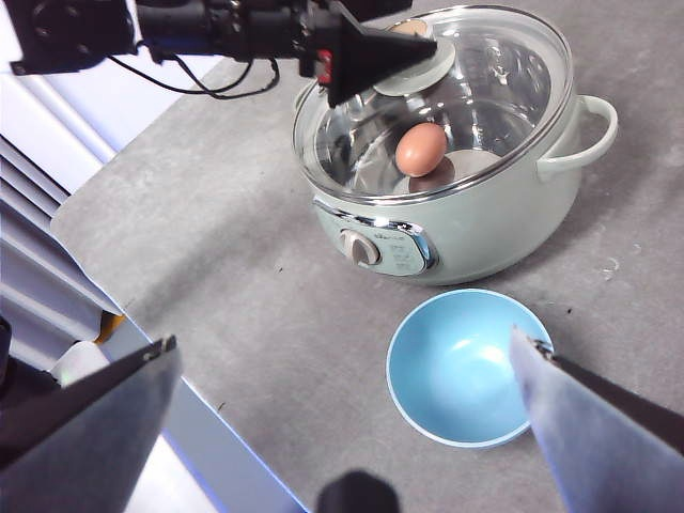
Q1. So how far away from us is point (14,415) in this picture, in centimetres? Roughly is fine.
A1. 9 cm.

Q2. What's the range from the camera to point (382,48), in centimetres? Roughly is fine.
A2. 35 cm.

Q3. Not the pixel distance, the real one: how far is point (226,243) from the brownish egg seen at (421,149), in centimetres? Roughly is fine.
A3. 28 cm.

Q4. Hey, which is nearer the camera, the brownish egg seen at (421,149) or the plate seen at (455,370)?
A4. The plate.

